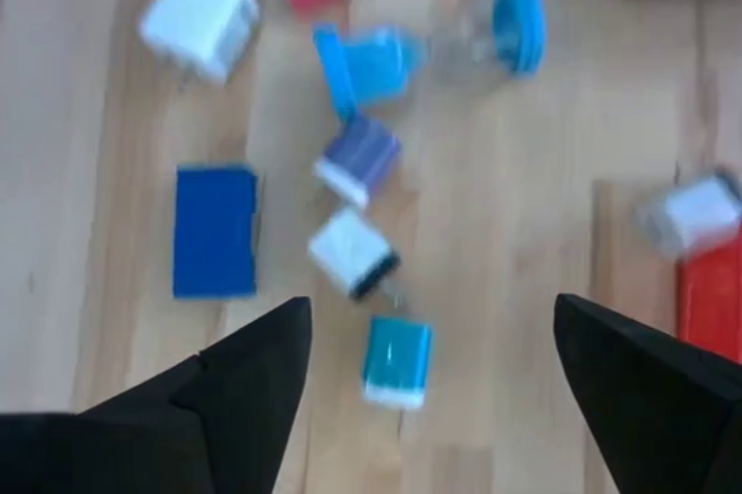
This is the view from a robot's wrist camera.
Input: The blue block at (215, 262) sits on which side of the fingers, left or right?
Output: left
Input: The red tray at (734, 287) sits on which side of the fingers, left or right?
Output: right
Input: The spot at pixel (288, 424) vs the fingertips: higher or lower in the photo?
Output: lower
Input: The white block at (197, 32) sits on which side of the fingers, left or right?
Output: left
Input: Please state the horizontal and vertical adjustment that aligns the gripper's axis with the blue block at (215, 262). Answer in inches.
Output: 3.8 inches to the left / 1.0 inches down
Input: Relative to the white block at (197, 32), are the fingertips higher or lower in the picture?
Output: lower
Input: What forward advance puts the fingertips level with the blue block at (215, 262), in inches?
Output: roughly 3.7 inches
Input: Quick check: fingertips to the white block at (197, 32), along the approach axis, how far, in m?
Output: roughly 0.132 meters
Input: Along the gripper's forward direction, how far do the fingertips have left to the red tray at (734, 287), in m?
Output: roughly 0.058 meters
